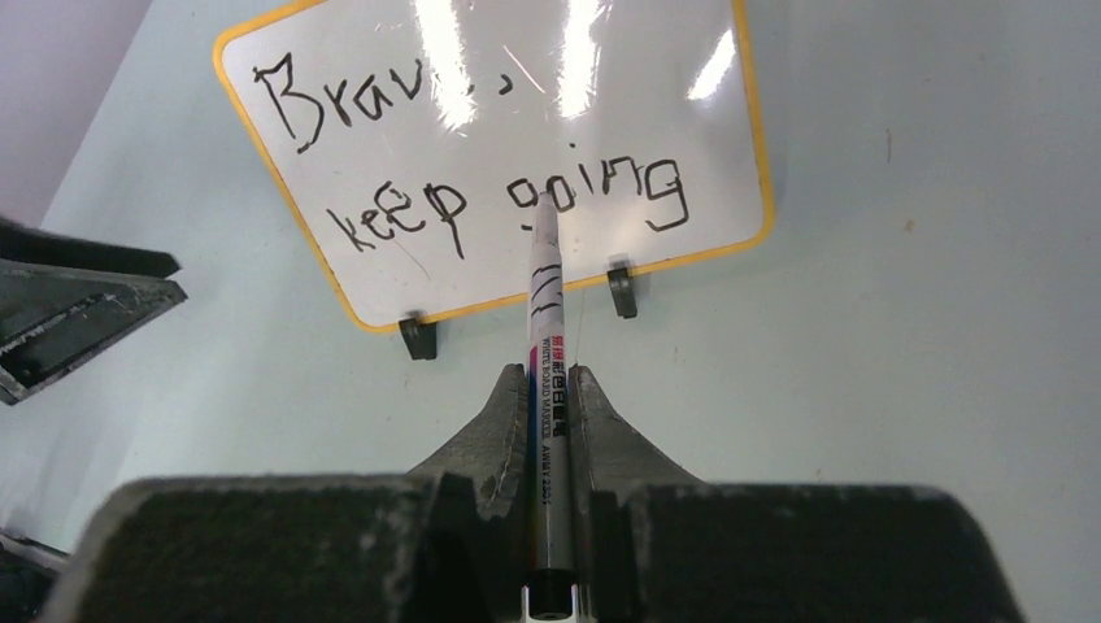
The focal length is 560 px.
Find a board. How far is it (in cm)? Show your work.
Location: (430, 109)
Opposite edges: (276, 178), (755, 90)
Size in the image = √((755 − 276)² + (178 − 90)²) = 487 px
Actual size ≈ 29.4 cm
Depth = focal length × actual size ÷ size in the image = 560 × 29.4 ÷ 487 = 33.8 cm
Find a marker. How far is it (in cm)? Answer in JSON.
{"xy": [544, 301], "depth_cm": 15.0}
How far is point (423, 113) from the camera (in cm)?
32.6
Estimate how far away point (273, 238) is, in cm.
50.6
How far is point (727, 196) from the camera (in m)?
0.33
